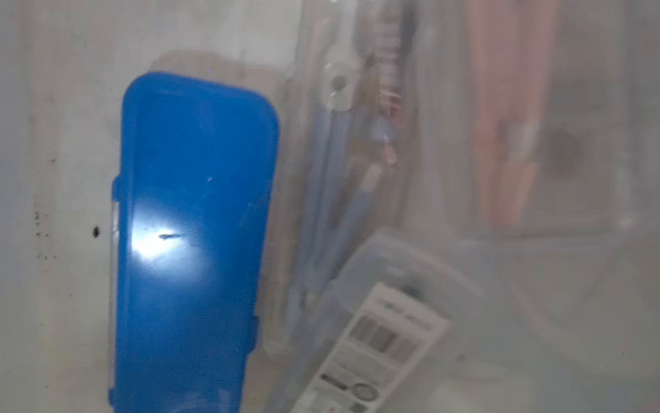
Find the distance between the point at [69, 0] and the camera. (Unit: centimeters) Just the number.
12.2
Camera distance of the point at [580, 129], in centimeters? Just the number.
11.6
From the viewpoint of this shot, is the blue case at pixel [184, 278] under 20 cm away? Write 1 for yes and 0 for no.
1
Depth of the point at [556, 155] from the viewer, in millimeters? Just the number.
119
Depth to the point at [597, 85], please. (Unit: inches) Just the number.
4.5
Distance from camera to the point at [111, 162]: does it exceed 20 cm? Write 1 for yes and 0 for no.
0
